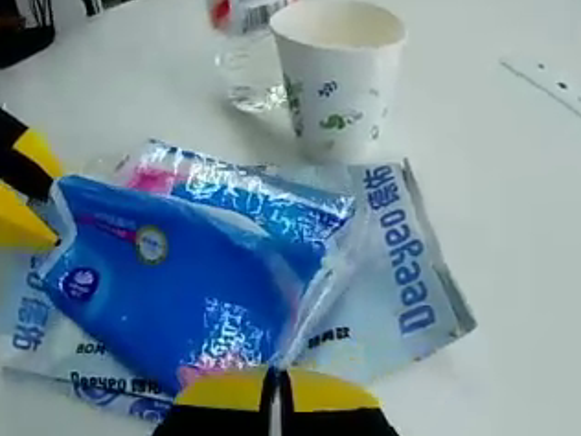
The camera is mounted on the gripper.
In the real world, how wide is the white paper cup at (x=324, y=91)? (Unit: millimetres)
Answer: ~55 mm
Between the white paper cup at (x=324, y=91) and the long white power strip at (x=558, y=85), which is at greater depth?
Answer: the long white power strip
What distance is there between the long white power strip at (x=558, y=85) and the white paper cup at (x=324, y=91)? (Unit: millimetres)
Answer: ~257 mm
